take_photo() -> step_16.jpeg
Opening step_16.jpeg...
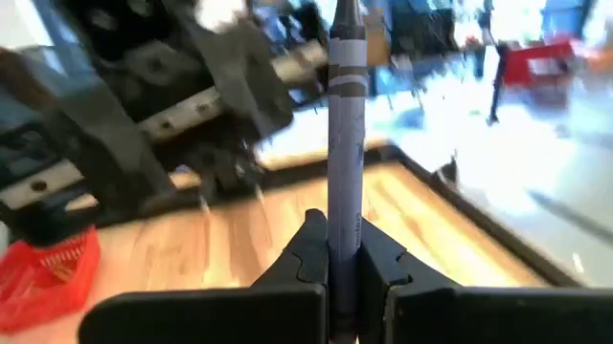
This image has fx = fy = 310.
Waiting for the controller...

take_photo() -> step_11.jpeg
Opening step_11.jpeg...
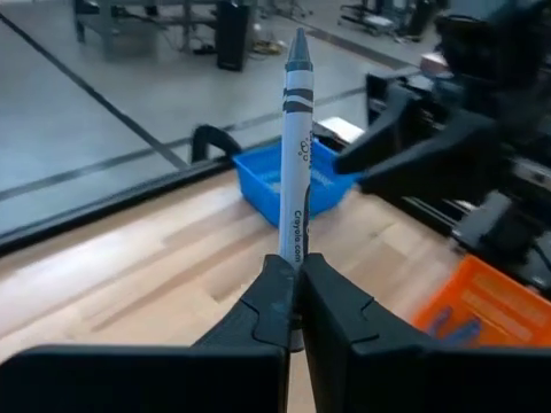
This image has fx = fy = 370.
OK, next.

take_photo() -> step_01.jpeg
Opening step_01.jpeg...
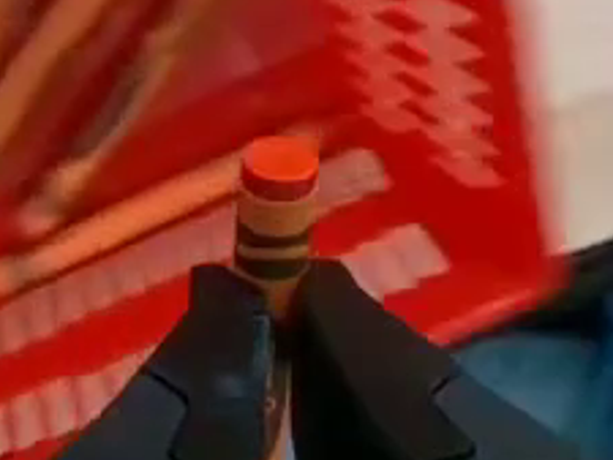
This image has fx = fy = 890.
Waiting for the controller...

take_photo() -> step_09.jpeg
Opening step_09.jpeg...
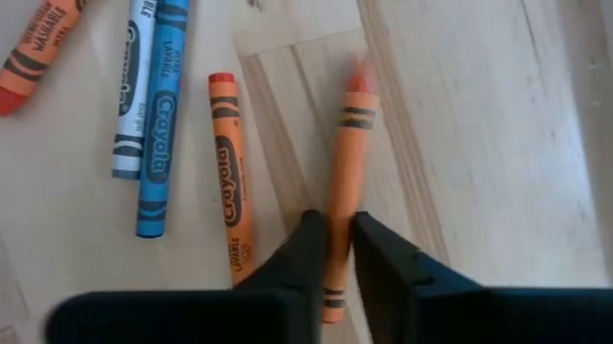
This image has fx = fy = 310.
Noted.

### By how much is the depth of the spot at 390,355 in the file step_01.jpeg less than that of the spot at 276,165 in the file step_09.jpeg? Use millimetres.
24 mm.

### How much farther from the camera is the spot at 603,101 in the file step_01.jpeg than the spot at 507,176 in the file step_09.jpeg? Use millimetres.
124 mm.

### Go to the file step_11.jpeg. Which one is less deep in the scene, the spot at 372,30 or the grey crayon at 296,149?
The grey crayon at 296,149.

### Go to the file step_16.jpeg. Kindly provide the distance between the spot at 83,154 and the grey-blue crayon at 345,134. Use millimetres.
Approximately 118 mm.

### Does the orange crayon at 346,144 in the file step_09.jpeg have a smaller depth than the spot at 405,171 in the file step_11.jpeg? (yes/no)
Yes.

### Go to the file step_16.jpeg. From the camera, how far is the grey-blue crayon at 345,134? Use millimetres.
Approximately 74 mm.

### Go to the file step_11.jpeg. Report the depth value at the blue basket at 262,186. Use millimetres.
Approximately 472 mm.

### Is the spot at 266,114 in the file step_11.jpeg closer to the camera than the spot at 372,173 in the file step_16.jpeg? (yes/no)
No.

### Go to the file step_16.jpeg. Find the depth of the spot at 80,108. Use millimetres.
Approximately 124 mm.

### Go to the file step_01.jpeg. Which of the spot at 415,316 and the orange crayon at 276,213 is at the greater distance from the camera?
The spot at 415,316.

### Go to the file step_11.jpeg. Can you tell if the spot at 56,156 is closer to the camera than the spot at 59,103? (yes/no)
Yes.

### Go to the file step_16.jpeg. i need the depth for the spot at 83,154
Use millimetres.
Approximately 129 mm.

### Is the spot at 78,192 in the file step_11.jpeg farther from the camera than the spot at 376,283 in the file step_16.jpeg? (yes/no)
Yes.

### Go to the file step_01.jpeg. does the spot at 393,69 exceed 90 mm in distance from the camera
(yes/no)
Yes.

